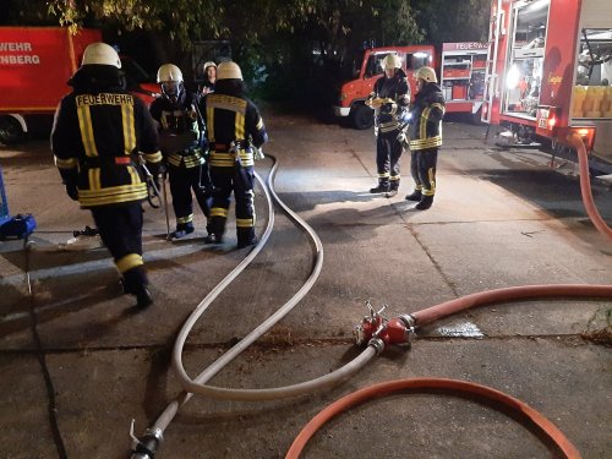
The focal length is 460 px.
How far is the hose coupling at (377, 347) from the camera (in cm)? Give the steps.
Opposite edges: (370, 339), (383, 351)
Physical size ≈ 11.0 cm
Apparent size = √((383 - 370)² + (351 - 339)²) = 18 px
Distance from the camera = focal length × physical size / apparent size = 460 × 11.0 / 18 = 281.1 cm
